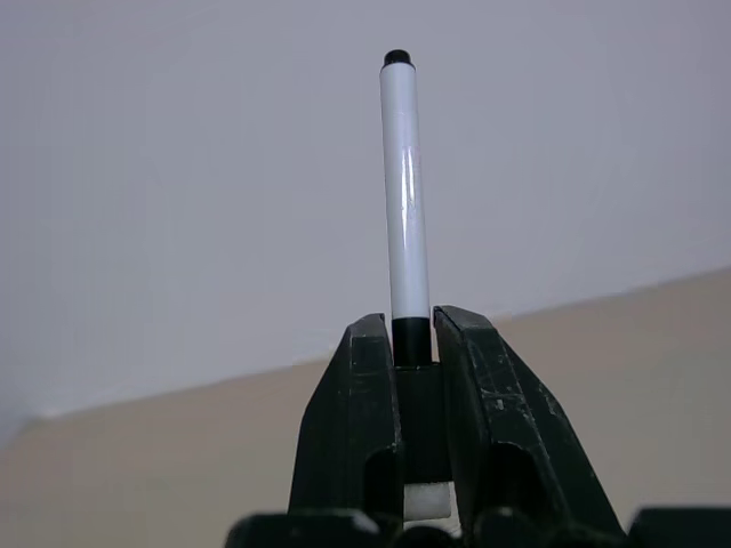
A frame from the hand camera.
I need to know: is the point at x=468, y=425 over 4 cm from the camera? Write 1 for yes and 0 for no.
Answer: 1
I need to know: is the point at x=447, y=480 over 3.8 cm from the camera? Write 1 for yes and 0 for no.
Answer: 1
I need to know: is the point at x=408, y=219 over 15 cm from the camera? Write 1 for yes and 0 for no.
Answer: 0
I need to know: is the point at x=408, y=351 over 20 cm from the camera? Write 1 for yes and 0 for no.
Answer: 0
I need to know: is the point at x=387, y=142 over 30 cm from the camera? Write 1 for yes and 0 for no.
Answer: 0
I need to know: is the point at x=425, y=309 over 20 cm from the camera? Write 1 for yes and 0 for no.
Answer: 0
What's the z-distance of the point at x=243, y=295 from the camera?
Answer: about 57.5 cm
